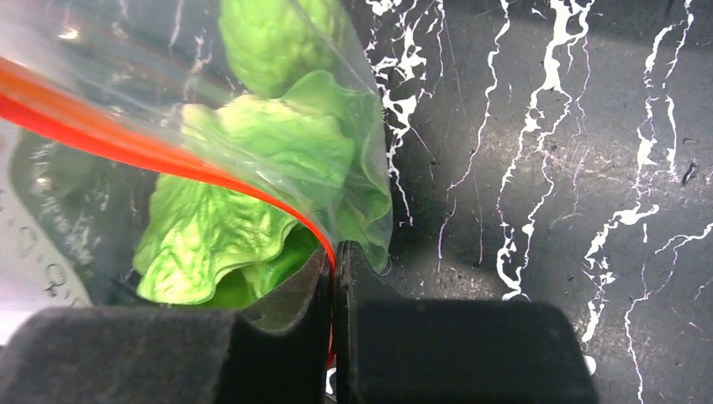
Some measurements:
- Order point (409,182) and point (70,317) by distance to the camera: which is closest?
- point (70,317)
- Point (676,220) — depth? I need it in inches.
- about 8.2 in
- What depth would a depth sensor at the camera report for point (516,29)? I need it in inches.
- about 9.5 in
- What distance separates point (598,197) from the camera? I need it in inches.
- about 8.8 in
